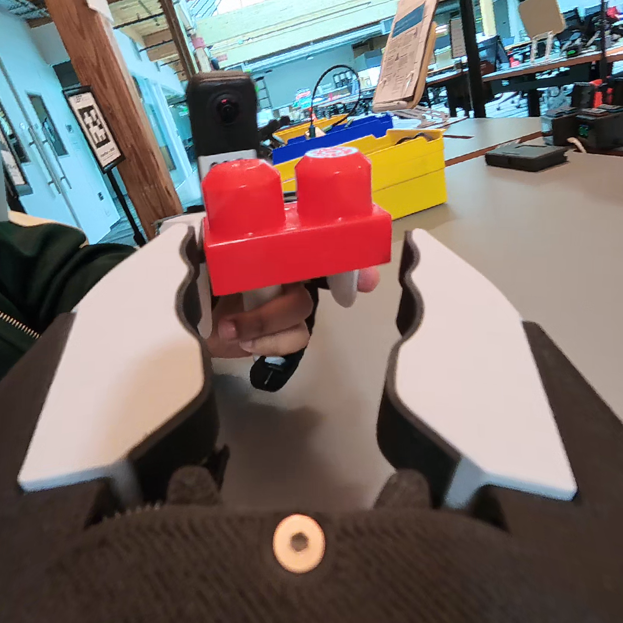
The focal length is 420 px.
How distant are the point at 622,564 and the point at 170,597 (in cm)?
5.5

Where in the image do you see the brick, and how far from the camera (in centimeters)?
[297, 250], 14.0 centimeters

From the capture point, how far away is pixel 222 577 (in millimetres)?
52

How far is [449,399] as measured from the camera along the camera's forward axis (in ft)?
0.253

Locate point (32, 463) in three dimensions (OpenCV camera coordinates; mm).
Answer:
(-41, 21, 65)

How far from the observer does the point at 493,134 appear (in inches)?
35.78

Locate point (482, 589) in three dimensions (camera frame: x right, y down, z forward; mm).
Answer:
(19, 30, 53)

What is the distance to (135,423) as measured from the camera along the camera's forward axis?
71 millimetres

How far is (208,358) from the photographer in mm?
82

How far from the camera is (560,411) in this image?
0.076 meters

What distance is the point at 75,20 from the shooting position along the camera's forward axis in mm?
1477

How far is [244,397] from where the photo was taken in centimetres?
33.3

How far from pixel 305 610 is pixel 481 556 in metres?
0.021
